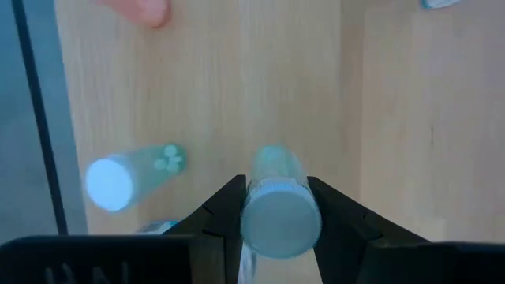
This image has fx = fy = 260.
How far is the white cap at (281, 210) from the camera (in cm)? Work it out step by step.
Physical size: about 2.4 cm
Edge pixels: (281, 182), (281, 258)
Size in the image = 258 - 182 = 76 px
Distance = focal length * physical size / size in the image = 260 * 2.4 / 76 = 8.2 cm
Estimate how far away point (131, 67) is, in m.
0.17
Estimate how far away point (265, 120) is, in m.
0.16
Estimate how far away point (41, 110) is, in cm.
137.2
